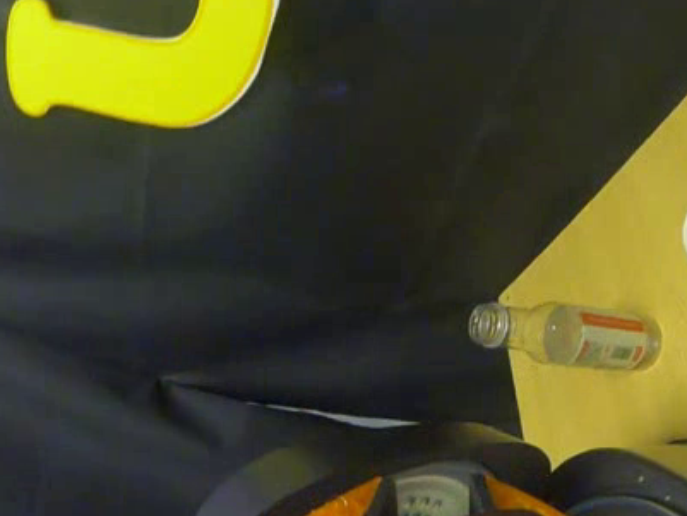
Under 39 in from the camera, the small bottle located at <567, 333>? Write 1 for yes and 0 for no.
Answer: 1
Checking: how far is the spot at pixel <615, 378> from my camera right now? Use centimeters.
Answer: 51.7 cm.
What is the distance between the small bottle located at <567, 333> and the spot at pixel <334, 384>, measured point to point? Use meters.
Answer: 0.581 m.
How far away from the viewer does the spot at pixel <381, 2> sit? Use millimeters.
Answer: 453 mm.
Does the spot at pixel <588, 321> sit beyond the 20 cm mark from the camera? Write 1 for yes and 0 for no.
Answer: 1
